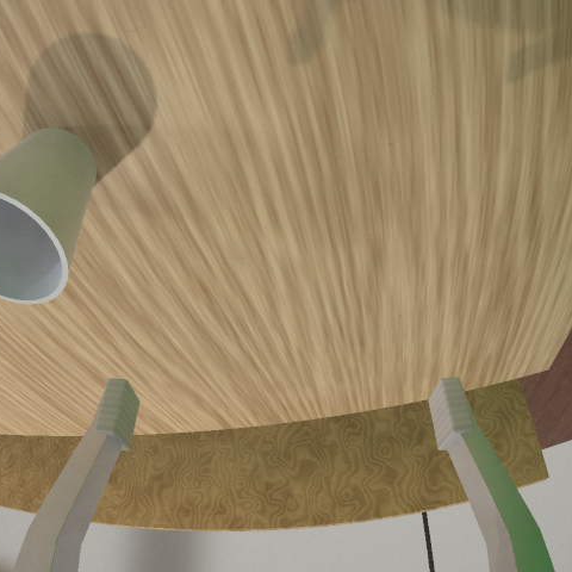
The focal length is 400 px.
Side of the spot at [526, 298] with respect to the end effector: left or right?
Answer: Right.
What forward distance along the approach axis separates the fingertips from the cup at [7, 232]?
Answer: About 9 cm.
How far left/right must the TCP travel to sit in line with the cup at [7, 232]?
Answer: Left 15 cm.
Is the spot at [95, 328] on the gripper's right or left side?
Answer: Left.
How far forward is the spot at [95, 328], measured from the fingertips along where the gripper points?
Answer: About 13 cm.
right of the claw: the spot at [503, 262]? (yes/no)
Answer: Yes.
